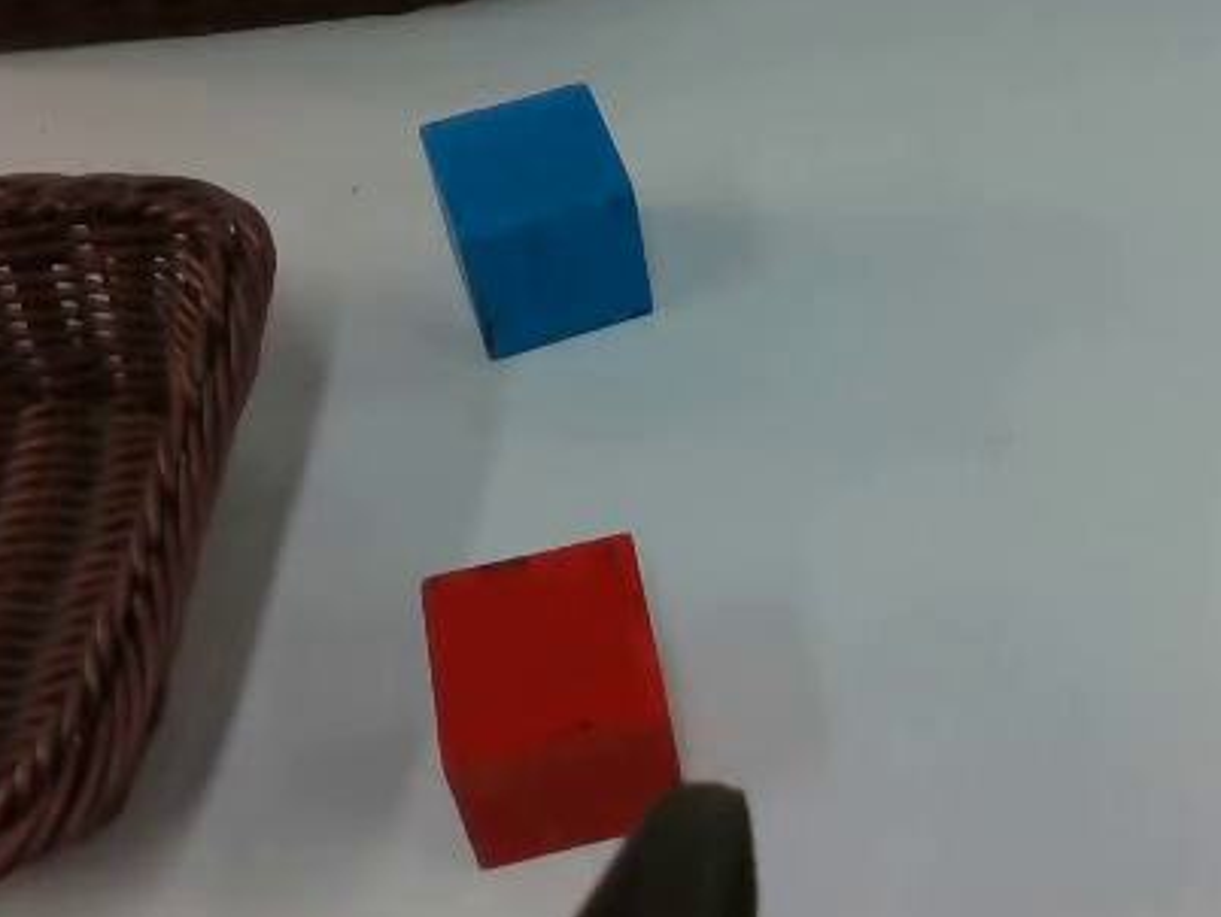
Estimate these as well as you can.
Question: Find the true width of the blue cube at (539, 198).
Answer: 5 centimeters

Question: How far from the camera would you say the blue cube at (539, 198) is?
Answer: 48 centimeters

